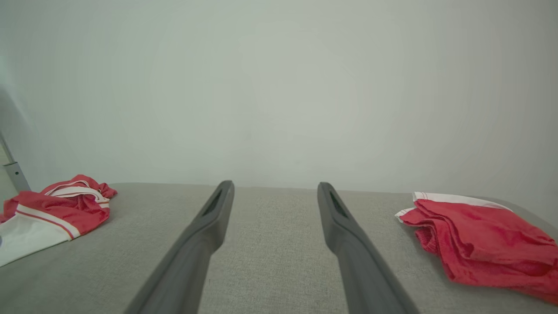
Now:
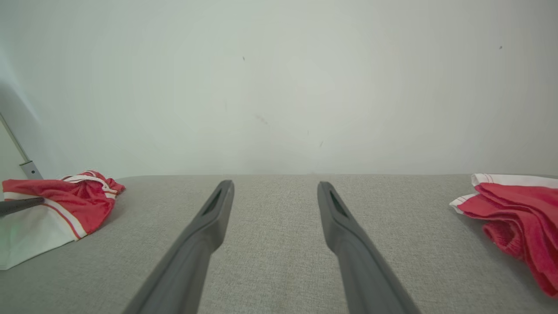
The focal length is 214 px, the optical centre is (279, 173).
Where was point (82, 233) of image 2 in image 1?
[76, 233]
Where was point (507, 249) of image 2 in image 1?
[427, 248]
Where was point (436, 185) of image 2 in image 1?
[389, 201]
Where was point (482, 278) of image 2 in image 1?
[408, 269]
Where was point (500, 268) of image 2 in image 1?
[423, 263]
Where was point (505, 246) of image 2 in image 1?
[425, 245]
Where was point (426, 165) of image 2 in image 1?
[390, 185]
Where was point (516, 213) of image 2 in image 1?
[433, 220]
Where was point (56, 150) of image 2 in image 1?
[44, 153]
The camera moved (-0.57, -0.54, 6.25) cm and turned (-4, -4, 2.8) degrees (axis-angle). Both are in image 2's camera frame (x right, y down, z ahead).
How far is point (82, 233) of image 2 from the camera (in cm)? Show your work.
Match in image 1: (76, 233)
Lens distortion: too large to triangulate
Estimated depth ≈ 33.1 cm
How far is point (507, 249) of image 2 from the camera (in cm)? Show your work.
Match in image 1: (427, 248)
Lens distortion: too large to triangulate
Estimated depth ≈ 18.0 cm
